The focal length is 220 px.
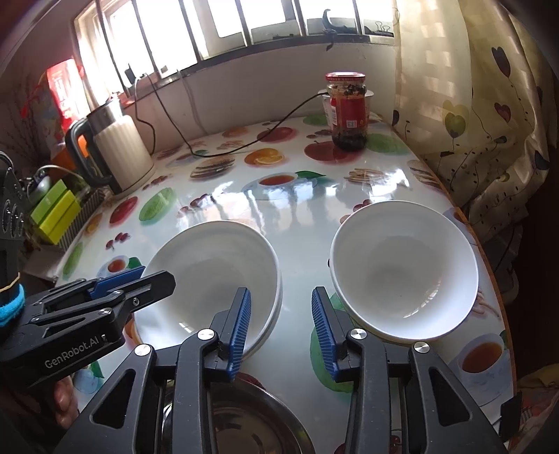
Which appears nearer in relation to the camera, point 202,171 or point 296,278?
point 296,278

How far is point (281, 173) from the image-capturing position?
323 millimetres

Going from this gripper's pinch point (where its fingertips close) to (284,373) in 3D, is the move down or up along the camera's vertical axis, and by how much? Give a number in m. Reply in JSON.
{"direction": "down", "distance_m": 0.069}

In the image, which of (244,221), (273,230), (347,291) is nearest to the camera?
(347,291)

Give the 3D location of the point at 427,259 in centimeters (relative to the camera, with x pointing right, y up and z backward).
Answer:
(11.7, -1.8, -14.0)

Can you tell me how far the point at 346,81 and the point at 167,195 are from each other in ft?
1.20

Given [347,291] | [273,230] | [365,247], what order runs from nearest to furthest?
[347,291], [365,247], [273,230]

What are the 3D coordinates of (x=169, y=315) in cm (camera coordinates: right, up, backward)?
(-8.6, -6.2, -14.5)

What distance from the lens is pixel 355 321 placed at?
0.367 ft

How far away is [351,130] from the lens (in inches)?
12.18

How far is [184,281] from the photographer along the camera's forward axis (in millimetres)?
162

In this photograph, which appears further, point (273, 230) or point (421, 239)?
point (273, 230)

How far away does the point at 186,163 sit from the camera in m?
0.45

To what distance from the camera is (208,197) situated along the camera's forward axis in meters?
0.32

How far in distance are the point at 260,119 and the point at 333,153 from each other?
0.960 ft

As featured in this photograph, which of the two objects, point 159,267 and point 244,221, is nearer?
point 159,267

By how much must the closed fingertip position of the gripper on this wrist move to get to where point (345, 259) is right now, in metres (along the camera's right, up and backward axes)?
(0.044, 0.021, -0.013)

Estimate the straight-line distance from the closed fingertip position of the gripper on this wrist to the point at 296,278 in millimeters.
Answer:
72

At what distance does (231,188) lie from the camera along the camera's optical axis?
325 mm

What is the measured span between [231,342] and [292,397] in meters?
0.10

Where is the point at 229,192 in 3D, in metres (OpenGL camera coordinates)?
(-0.076, 0.068, -0.317)

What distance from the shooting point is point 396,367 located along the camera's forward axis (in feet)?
0.20

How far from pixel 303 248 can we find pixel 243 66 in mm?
495

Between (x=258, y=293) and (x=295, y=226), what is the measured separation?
113 millimetres

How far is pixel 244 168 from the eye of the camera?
0.36 m

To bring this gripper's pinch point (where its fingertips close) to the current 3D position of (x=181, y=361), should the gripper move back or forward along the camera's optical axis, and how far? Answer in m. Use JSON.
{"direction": "back", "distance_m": 0.070}

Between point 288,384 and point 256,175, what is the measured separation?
0.29 meters
